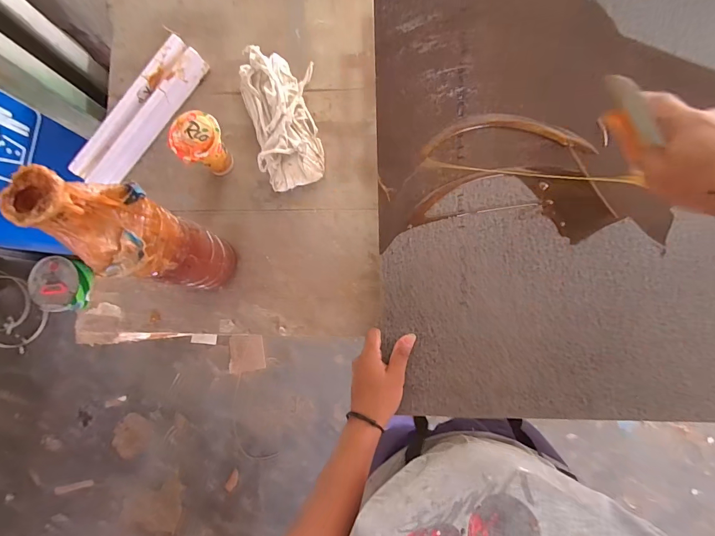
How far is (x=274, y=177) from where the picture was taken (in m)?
0.57

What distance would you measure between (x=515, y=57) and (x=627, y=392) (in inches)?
17.83

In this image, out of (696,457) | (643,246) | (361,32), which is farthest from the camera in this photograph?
(696,457)

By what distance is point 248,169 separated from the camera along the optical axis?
0.62 m

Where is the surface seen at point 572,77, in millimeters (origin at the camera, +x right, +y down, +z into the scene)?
(293, -260, 505)

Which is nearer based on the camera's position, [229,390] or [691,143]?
[691,143]

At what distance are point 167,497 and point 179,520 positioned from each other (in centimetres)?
9.1

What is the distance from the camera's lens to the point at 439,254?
1.652 ft

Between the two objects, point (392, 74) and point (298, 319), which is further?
point (298, 319)

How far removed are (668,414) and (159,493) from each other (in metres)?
1.58

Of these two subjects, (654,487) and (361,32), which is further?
(654,487)

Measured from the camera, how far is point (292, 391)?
1378 millimetres

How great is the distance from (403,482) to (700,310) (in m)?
0.42

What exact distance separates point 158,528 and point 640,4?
6.283 feet

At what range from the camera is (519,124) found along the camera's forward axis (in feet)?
1.66

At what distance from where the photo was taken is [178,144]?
1.692 ft

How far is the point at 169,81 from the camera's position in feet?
1.95

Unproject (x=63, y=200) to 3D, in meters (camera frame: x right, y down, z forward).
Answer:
(-0.229, -0.052, 0.289)

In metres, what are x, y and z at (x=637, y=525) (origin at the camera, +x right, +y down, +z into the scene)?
(0.247, 0.227, 0.327)

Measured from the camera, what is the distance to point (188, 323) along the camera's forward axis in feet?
1.90

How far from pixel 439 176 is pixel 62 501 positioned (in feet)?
6.13

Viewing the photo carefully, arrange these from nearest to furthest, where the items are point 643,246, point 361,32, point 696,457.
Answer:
point 643,246 < point 361,32 < point 696,457

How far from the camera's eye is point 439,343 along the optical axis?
1.614ft
